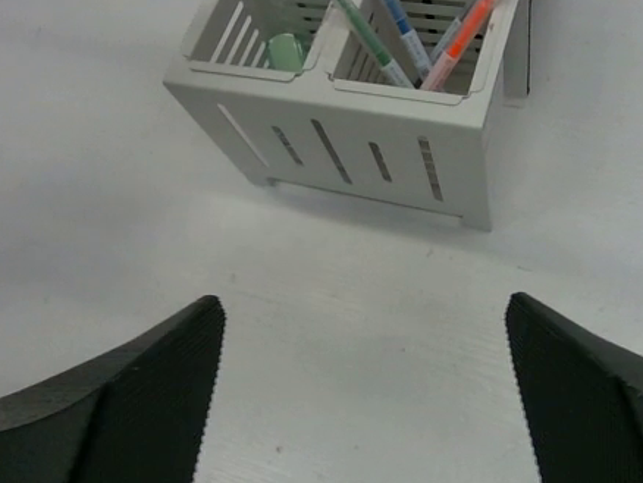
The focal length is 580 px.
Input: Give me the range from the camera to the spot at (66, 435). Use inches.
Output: Roughly 2.9 in.
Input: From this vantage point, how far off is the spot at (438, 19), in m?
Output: Roughly 0.332 m.
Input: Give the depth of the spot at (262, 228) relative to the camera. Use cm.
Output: Roughly 43.5 cm.
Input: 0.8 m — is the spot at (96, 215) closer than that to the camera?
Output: Yep.
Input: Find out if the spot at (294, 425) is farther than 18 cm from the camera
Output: Yep.
